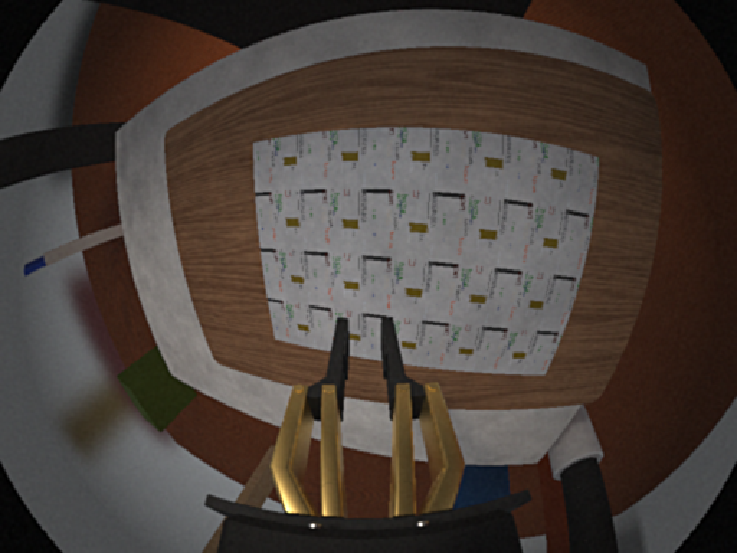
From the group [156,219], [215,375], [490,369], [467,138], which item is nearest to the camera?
[467,138]

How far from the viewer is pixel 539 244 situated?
16.9 cm

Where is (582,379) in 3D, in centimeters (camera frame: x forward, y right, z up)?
(19.6, 23.4, -11.3)

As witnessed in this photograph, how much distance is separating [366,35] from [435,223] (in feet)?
0.552

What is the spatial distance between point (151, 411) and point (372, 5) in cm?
267.0

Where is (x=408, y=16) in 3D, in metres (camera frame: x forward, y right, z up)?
(0.126, 0.031, 0.206)

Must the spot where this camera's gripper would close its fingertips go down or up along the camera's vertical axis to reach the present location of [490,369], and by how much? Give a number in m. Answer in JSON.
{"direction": "down", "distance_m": 0.052}

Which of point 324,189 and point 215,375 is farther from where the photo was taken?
point 215,375

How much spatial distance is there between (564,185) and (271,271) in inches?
10.69

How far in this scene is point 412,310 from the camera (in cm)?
21.7

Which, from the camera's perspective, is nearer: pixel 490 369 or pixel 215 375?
pixel 490 369

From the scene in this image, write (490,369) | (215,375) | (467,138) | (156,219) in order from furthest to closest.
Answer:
(215,375)
(156,219)
(490,369)
(467,138)

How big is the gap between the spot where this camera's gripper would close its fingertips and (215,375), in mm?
337

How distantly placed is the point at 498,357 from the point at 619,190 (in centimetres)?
18.9

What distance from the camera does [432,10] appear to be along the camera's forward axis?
11.9 cm

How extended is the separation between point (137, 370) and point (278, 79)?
2419 mm

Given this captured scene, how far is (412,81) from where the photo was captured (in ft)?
0.492

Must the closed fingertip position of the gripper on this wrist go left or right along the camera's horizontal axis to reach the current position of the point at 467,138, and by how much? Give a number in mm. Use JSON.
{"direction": "right", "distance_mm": 73}

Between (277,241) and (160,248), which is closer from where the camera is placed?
(277,241)

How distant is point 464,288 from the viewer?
0.651ft

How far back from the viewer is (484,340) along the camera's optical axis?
0.210m

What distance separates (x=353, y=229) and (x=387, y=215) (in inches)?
1.22

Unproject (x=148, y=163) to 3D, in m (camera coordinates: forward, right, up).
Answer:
(0.241, -0.308, 0.158)

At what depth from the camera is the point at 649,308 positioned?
0.670 meters

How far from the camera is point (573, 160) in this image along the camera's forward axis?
0.137 meters

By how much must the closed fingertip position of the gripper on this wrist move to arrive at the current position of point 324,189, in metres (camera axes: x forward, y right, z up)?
(0.022, -0.033, 0.109)

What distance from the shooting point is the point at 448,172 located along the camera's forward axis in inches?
6.69
